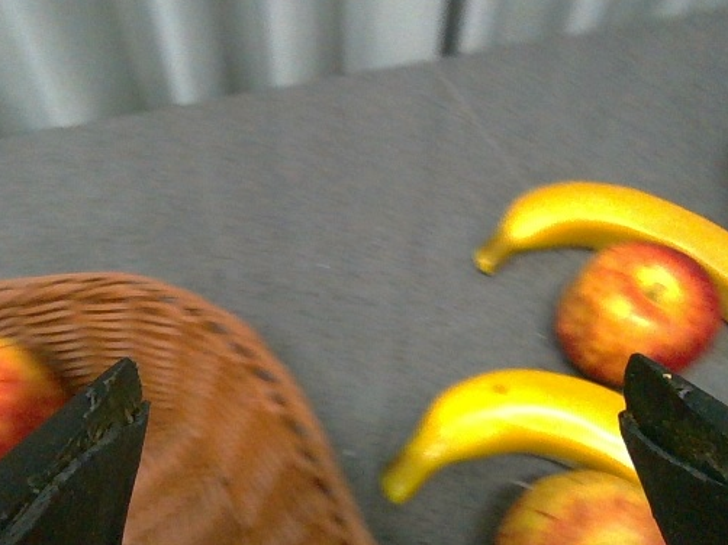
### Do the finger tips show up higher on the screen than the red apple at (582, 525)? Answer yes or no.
yes

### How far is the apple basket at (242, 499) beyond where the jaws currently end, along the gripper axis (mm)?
81 millimeters

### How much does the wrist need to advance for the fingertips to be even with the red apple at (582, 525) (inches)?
1.9 inches

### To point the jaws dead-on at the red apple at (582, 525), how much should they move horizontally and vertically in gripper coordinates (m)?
0.085 meters right / 0.120 meters down

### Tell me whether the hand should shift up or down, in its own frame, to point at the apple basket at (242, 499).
down

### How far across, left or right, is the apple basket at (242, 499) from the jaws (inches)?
1.6 inches left

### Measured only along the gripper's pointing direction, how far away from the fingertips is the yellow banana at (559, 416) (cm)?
10.9 centimeters

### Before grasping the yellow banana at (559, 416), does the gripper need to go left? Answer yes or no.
no

